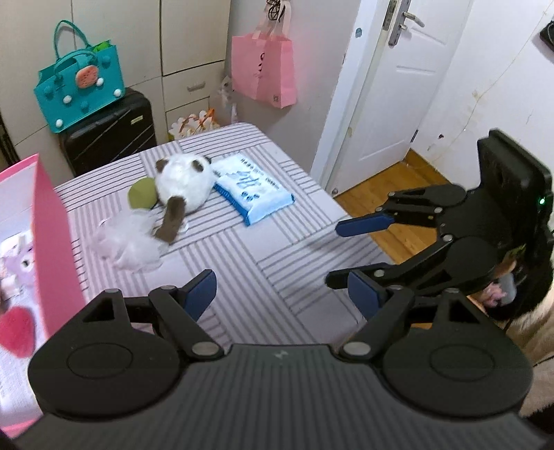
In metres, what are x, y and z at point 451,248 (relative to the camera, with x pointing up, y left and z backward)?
(-0.025, -0.127, -0.158)

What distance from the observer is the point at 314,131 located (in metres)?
0.919

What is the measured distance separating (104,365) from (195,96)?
1281mm

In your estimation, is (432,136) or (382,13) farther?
(432,136)

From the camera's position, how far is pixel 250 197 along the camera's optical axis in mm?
321

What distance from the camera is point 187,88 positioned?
1044 millimetres

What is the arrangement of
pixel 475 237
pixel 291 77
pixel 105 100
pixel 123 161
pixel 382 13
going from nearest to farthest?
pixel 475 237 < pixel 123 161 < pixel 382 13 < pixel 105 100 < pixel 291 77

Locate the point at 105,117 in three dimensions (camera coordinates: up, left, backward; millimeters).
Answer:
(307, 551, -645)

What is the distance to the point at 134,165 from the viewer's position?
354mm

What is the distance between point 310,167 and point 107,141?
76.7 centimetres

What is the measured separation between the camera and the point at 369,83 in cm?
79.2

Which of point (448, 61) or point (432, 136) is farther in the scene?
point (432, 136)

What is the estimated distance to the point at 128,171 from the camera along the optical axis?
34.5 centimetres

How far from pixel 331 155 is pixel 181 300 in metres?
1.009

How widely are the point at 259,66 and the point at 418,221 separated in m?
0.881

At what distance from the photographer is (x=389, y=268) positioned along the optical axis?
0.173 m

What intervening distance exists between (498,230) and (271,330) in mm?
226

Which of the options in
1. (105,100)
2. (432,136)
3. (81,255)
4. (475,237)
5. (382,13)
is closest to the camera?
(475,237)

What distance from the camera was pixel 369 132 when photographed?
1.040 metres

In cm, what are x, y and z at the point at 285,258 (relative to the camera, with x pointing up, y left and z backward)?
(-5.2, -0.7, -29.9)

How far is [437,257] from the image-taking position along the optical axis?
0.162 meters

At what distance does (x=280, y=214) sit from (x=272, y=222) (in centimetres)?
2.0

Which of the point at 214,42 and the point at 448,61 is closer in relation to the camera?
the point at 214,42
